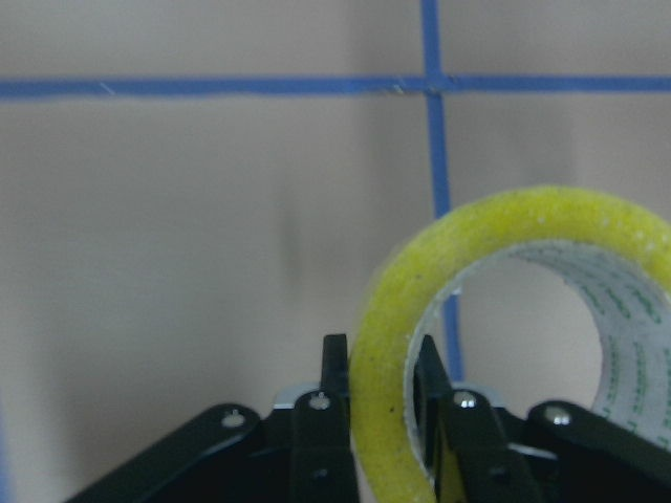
[INFO] range to the spot at pixel <61, 89>: 8.6 inches
[INFO] the spot at pixel <213, 174> distance from viewpoint: 9.1 inches
[INFO] the spot at pixel <76, 26> distance to camera: 8.6 inches
[INFO] camera proximity the spot at pixel <104, 73> vs the spot at pixel <544, 28>: the spot at pixel <104, 73>
[INFO] the spot at pixel <315, 197> depth value: 9.5 inches
[INFO] measured depth of the spot at pixel <597, 153>: 10.8 inches
[INFO] d(the spot at pixel <315, 197>, the spot at pixel <213, 174>): 1.9 inches
